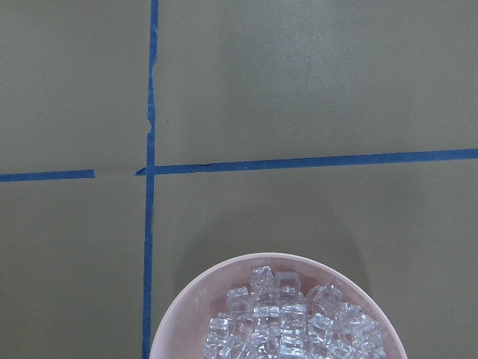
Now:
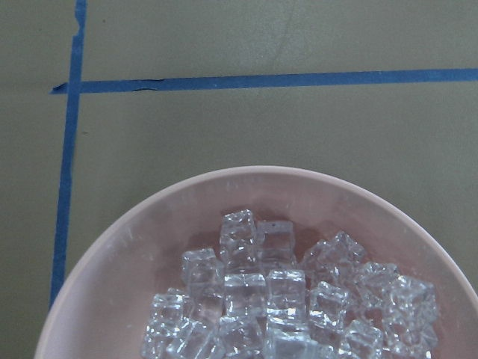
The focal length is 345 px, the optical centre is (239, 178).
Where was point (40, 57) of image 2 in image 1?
[126, 149]
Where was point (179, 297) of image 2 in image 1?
[225, 320]
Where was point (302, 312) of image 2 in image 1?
[303, 332]
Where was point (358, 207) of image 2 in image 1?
[330, 275]
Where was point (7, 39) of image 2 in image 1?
[103, 136]
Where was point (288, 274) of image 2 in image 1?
[295, 308]
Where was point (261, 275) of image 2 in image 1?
[277, 308]
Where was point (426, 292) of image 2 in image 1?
[375, 327]
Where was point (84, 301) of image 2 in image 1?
[172, 327]
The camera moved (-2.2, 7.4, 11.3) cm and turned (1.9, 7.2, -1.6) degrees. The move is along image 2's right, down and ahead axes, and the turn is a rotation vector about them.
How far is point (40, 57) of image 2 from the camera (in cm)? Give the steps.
Match in image 1: (126, 149)
Lens distortion: small
With the camera's turn undone = (126, 149) rotated by (-1.9, -7.2, 1.6) degrees = (77, 155)
Parallax in y = 155 - 57 = 98 px
Pixels from centre = 155 - 178 = -23 px
Depth = (focal length * move down - pixels from centre * move ahead) / parallax = (345 * 7.4 - (-23) * 11.3) / 98 = (2553 - (-259.9)) / 98 = 2812.9 / 98 = 28.7 cm
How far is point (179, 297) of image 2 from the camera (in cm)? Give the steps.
Match in image 1: (225, 320)
Lens distortion: small
With the camera's turn undone = (225, 320) rotated by (-1.9, -7.2, 1.6) degrees = (176, 335)
Parallax in y = 335 - 297 = 38 px
Pixels from centre = 335 - 178 = 157 px
Depth = (focal length * move down - pixels from centre * move ahead) / parallax = (345 * 7.4 - 157 * 11.3) / 38 = (2553 - 1774.1) / 38 = 778.9 / 38 = 20.5 cm
